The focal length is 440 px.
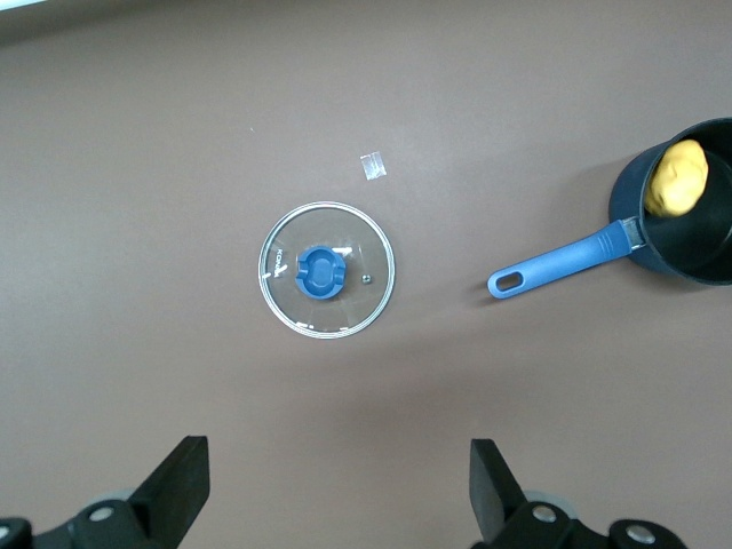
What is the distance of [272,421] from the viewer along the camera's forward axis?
57.4 centimetres

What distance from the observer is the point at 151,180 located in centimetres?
56.3

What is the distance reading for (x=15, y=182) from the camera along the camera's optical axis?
574 mm

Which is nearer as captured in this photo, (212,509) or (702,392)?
(702,392)

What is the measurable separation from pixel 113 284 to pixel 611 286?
0.631m

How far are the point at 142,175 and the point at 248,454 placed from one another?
386 mm

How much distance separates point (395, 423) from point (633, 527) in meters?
0.486

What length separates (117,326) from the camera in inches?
22.76

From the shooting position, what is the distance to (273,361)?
22.39 inches

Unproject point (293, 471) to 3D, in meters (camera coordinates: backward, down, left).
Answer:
(-0.576, 0.251, 0.100)

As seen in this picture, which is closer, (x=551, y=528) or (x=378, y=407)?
(x=551, y=528)

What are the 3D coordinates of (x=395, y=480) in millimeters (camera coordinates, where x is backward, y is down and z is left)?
(-569, 260, -33)

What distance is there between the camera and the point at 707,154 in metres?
0.518

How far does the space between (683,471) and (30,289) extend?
0.871 meters

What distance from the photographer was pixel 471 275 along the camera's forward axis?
1.796ft

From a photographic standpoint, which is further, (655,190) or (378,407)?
(378,407)

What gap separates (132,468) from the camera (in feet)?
1.933

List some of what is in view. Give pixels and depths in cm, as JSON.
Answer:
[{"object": "pot", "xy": [686, 245], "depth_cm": 52.4}, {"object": "potato", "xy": [675, 178], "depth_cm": 46.4}, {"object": "lid", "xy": [366, 245], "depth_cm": 55.3}]
